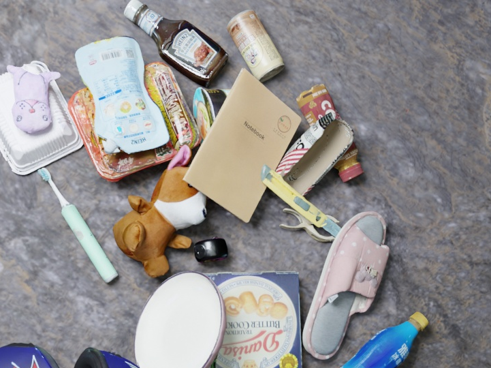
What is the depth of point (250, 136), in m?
1.02
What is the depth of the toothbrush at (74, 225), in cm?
105.5
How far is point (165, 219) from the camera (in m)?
0.97
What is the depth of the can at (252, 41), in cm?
111.2
